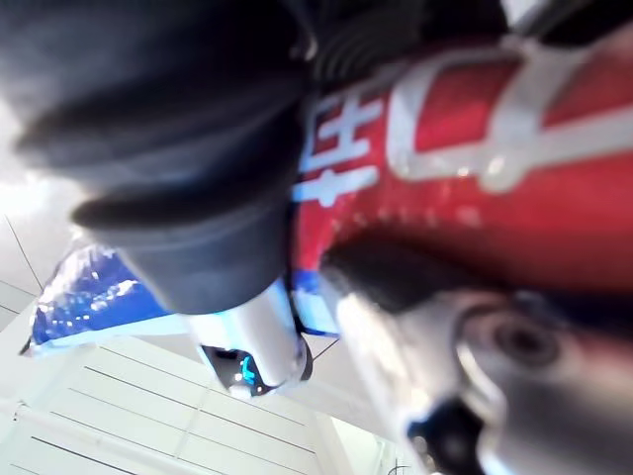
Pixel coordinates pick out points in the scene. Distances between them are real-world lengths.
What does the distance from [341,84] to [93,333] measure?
130mm

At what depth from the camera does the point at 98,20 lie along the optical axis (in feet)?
0.14

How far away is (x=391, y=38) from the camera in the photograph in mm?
96

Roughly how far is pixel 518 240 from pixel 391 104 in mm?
44

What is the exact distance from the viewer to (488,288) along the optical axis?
0.205 ft

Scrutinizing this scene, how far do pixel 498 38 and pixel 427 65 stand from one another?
23mm

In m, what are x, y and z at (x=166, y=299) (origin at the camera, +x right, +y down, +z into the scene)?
(-0.037, 0.013, 0.079)

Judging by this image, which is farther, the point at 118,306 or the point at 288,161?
the point at 118,306

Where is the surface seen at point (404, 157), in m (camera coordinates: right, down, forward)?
(0.024, -0.023, 0.075)

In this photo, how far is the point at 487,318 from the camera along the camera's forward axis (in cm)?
5.6

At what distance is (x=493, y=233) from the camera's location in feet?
0.21

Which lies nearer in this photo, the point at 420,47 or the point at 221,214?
the point at 221,214

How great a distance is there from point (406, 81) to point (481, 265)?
48mm

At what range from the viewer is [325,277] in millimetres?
82

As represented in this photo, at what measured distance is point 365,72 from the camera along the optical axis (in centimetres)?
8.5

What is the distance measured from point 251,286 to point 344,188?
0.04 meters

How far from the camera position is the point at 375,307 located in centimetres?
6.5

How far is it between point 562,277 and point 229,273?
7.0 centimetres

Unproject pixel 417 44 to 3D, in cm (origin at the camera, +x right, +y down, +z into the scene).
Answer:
(3.3, -6.1, 8.8)

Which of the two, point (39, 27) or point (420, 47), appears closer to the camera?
point (39, 27)

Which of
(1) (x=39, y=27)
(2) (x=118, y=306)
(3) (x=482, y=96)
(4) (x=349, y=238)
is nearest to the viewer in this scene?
(1) (x=39, y=27)

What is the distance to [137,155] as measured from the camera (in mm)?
54

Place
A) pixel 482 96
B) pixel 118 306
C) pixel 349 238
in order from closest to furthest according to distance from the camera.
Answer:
1. pixel 482 96
2. pixel 349 238
3. pixel 118 306
